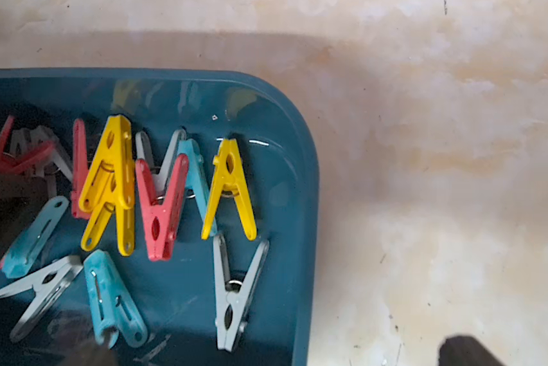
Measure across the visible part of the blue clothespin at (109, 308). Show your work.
True span ≈ 5.0 cm
Edges: (85, 260), (126, 342)
Span in pixels = √((126 - 85)² + (342 - 260)²) = 92 px
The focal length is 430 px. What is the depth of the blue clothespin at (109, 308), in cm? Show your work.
Depth = focal length · true span / span in pixels = 430 · 5.0 / 92 = 23.4 cm
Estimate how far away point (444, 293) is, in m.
0.224
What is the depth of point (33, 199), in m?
0.257
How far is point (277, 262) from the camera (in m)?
0.242
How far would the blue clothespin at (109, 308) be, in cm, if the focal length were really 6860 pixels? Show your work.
Depth = focal length · true span / span in pixels = 6860 · 5.0 / 92 = 372.8 cm
